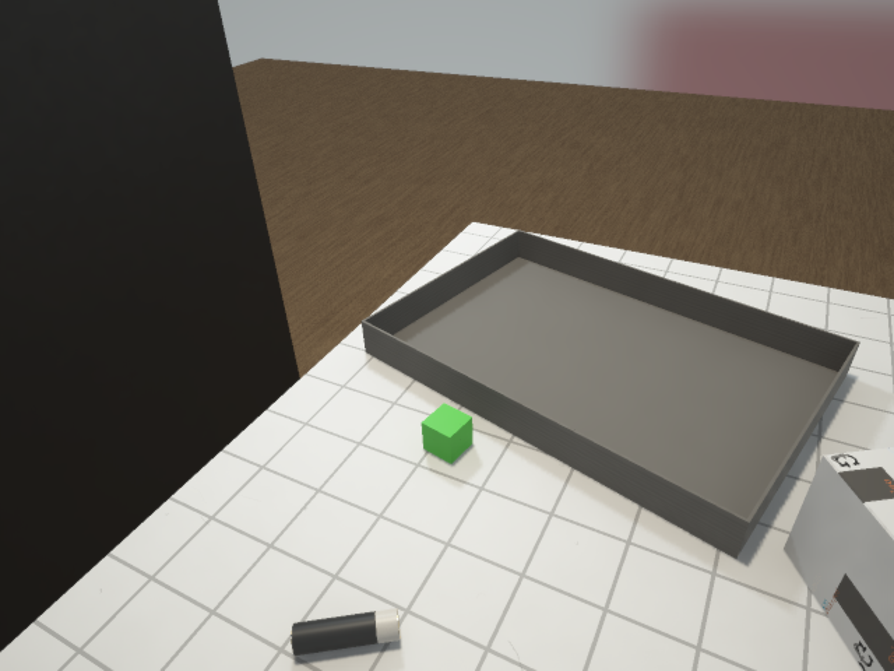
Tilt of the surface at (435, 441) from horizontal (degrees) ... 90°
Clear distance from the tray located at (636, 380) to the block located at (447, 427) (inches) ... 1 inch
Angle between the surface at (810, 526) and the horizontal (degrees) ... 90°
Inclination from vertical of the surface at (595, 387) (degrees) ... 90°
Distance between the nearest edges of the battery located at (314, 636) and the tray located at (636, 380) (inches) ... 6 inches
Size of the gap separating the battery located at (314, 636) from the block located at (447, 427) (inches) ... 4 inches
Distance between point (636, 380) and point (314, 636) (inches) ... 11 inches
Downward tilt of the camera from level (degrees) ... 35°
